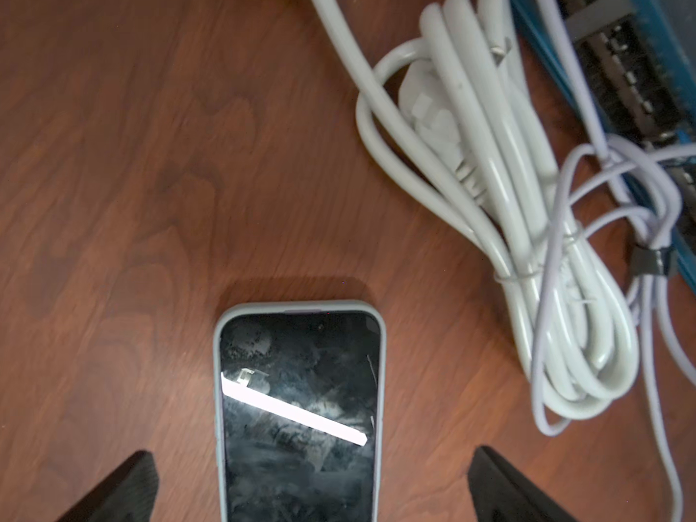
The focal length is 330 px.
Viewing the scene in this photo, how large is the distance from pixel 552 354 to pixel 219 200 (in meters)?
0.149

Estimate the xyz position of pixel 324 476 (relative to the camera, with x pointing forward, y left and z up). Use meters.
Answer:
(0.154, 0.012, -0.096)

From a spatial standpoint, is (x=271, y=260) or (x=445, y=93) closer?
(x=445, y=93)

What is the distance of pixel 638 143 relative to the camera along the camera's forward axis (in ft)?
0.491

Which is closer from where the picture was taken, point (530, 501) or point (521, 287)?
point (530, 501)

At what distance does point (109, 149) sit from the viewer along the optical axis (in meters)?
0.117

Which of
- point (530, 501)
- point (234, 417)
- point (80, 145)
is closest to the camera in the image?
point (530, 501)

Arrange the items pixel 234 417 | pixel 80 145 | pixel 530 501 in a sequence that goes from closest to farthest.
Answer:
pixel 530 501
pixel 80 145
pixel 234 417

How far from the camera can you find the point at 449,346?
0.169 metres

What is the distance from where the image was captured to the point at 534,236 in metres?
0.130

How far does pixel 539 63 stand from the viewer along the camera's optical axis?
6.12 inches

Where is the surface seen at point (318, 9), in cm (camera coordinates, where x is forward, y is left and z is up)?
(12.0, 1.1, 8.5)

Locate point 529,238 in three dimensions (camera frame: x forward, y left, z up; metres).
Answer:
(0.130, -0.067, 0.008)

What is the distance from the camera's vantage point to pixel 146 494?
0.082 meters

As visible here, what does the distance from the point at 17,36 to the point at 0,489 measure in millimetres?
168

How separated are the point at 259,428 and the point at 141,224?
0.311 feet

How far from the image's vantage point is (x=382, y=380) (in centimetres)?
15.0

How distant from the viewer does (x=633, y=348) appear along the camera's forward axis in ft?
0.520

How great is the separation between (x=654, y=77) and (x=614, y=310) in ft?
0.284

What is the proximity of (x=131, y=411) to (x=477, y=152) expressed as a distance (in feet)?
0.552

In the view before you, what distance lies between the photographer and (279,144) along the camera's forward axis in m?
0.133

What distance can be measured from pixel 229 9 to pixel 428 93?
80mm
